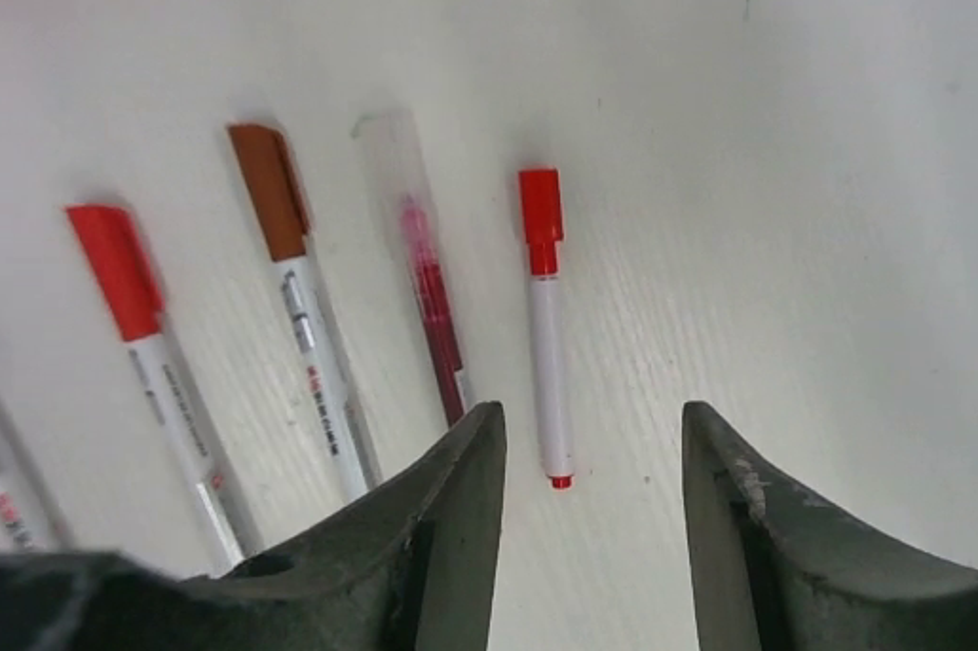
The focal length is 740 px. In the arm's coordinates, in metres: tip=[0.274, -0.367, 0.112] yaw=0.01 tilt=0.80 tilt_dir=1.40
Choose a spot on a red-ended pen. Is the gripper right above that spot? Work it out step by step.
Red-ended pen: at (538, 183)
Where the gripper would land: (535, 353)
Error right in the image ≈ 0.000 m
Error up in the image ≈ 0.055 m
Image right, in the arm's axes = (cos(yaw), sin(yaw)) = (cos(0.01), sin(0.01)) = (1.000, 0.010)
Image up, in the arm's axes = (-sin(yaw), cos(yaw)) = (-0.010, 1.000)
Move = error right · image right + error up · image up = 0.000 · (1.000, 0.010) + 0.055 · (-0.010, 1.000) = (-0.001, 0.055) m
Target = tip + move = (0.274, -0.367) + (-0.001, 0.055) = (0.273, -0.312) m
Length of the move = √((-0.001)² + 0.055²) = 0.055 m
Lined up (within 0.02 m)? 0.055 ≥ 0.02, so no
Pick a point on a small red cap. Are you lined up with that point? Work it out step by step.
Small red cap: at (107, 234)
Where the gripper would land: (535, 353)
Error right in the image ≈ -0.126 m
Error up in the image ≈ 0.039 m
Image right, in the arm's axes = (cos(yaw), sin(yaw)) = (cos(0.01), sin(0.01)) = (1.000, 0.010)
Image up, in the arm's axes = (-sin(yaw), cos(yaw)) = (-0.010, 1.000)
Move = error right · image right + error up · image up = -0.126 · (1.000, 0.010) + 0.039 · (-0.010, 1.000) = (-0.126, 0.038) m
Target = tip + move = (0.274, -0.367) + (-0.126, 0.038) = (0.148, -0.329) m
Length of the move = √((-0.126)² + 0.038²) = 0.132 m
Lined up (within 0.02 m)? 0.132 ≥ 0.02, so no
